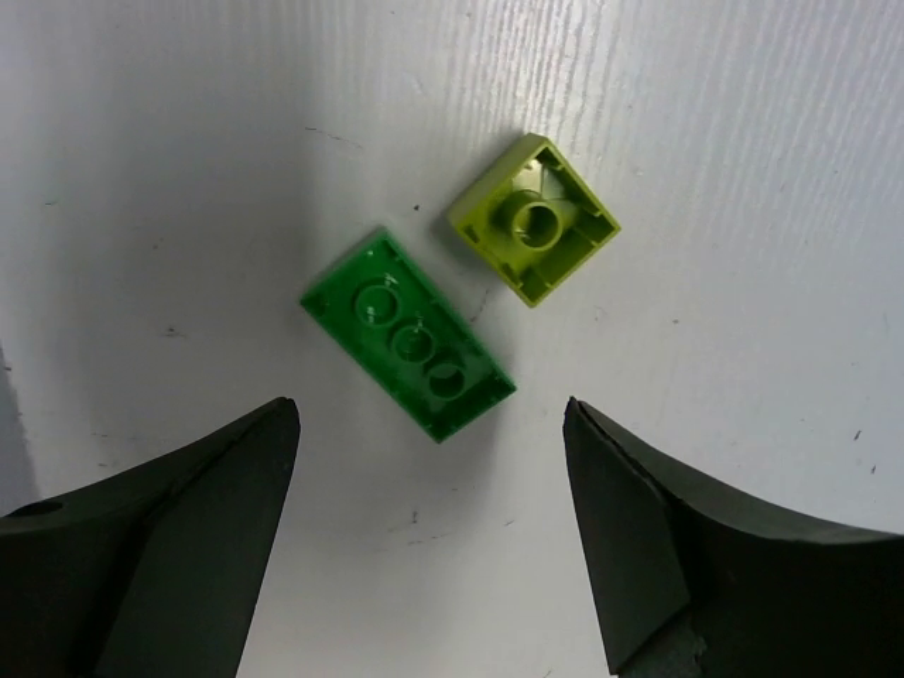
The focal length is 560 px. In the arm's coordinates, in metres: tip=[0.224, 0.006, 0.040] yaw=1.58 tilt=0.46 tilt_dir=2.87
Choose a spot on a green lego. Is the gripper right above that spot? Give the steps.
Green lego: at (375, 300)
Where the gripper would land: (422, 375)
Offset right in the picture ≈ -0.014 m
Offset up in the picture ≈ 0.024 m
Picture right, in the arm's axes = (cos(yaw), sin(yaw)) = (cos(1.58), sin(1.58)) = (-0.009, 1.000)
Picture up, in the arm's axes = (-sin(yaw), cos(yaw)) = (-1.000, -0.009)
Move = offset right · picture right + offset up · picture up = -0.014 · (-0.009, 1.000) + 0.024 · (-1.000, -0.009) = (-0.024, -0.014) m
New position = tip + move = (0.224, 0.006) + (-0.024, -0.014) = (0.200, -0.008) m
Distance to move = √((-0.024)² + (-0.014)²) = 0.028 m
Lined up (within 0.02 m)? 0.028 ≥ 0.02, so no
